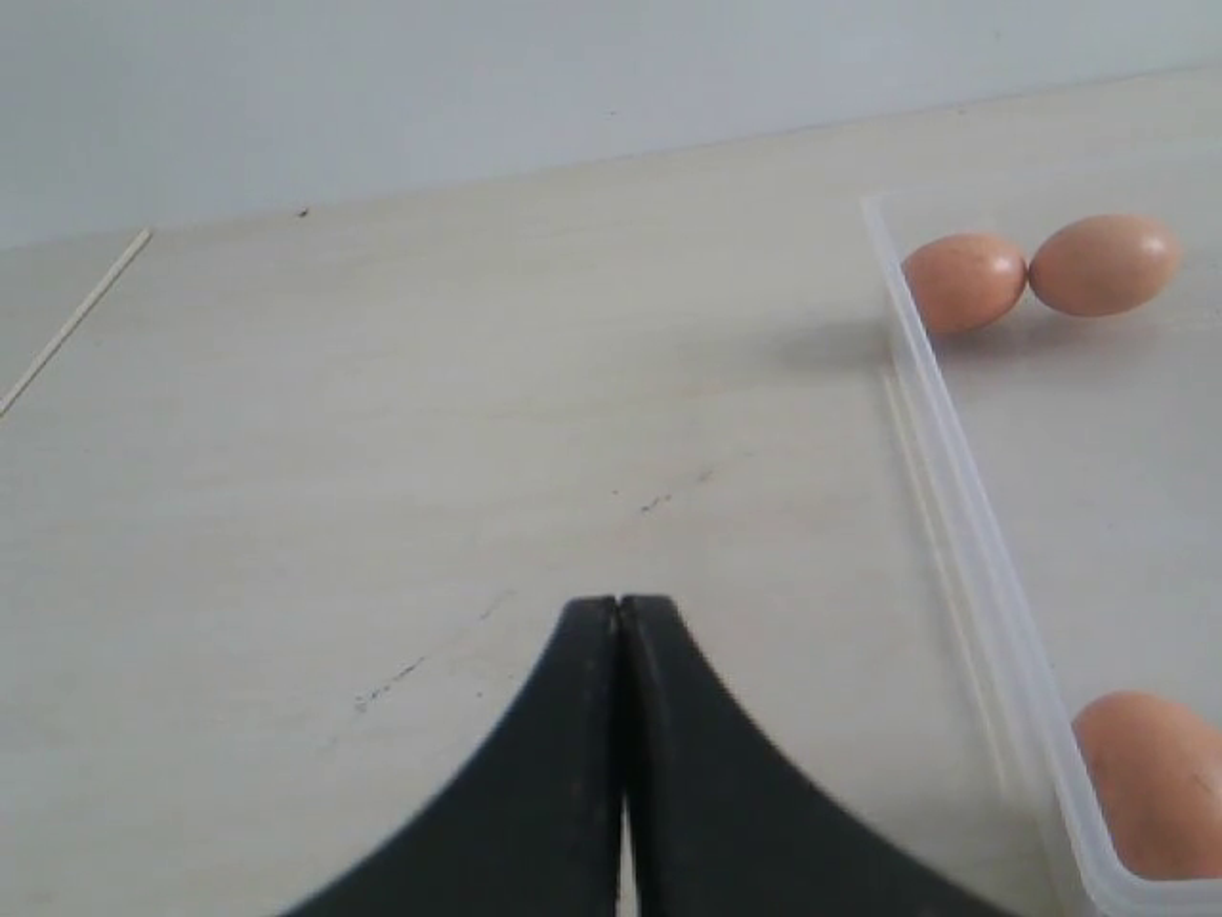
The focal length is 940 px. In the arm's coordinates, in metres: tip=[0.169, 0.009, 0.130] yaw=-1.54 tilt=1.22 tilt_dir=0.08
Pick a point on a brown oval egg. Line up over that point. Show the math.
Brown oval egg: pixel (1104, 266)
Where the gripper would land: below the image
Gap right in the image ~ 0.183 m
Gap up in the image ~ 0.259 m
Image right, in the arm's axes = (cos(yaw), sin(yaw)) = (cos(-1.54), sin(-1.54)) = (0.031, -1.000)
Image up, in the arm's axes = (-sin(yaw), cos(yaw)) = (1.000, 0.031)
Move = gap right * image right + gap up * image up = 0.183 * (0.031, -1.000) + 0.259 * (1.000, 0.031) = (0.265, -0.175) m
Target = tip + move = (0.169, 0.009) + (0.265, -0.175) = (0.434, -0.166) m
Length of the move = sqrt(0.265**2 + (-0.175)**2) = 0.318 m
Lined up to begin with (within 0.02 m)? 0.318 >= 0.02, so no
